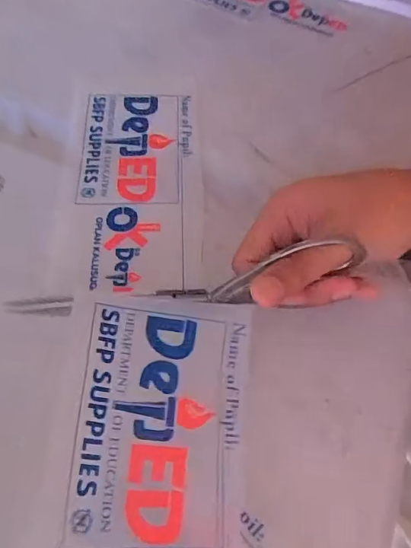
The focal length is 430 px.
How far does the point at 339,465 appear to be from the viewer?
27.0cm

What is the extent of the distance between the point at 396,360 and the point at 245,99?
0.924 ft

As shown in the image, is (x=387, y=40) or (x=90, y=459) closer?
(x=90, y=459)

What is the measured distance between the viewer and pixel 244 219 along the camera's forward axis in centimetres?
35.6

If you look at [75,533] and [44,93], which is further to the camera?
[44,93]

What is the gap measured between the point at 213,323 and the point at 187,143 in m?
0.19

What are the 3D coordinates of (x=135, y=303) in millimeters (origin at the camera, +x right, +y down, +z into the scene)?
(-44, 19, 277)

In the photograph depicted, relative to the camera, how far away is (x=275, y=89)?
1.428 feet

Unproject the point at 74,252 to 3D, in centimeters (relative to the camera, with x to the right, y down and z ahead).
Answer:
(-10.1, -1.7, 33.4)

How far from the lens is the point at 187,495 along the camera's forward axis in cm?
24.3

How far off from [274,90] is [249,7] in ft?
0.46

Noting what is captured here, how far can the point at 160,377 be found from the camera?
0.27m

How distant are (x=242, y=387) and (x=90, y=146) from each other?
0.822 ft

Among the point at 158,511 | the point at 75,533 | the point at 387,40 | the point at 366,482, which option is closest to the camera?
the point at 75,533

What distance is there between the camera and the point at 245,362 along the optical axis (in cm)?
28.3

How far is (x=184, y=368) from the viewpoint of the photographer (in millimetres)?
274

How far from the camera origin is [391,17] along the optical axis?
0.49 meters

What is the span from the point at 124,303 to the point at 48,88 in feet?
0.87

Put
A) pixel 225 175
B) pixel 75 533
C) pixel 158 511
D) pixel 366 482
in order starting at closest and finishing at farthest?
pixel 75 533 → pixel 158 511 → pixel 366 482 → pixel 225 175

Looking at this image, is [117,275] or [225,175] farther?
[225,175]

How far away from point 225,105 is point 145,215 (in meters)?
0.15

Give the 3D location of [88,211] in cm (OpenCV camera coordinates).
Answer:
(-9.5, -5.1, 35.3)

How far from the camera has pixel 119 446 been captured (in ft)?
0.79
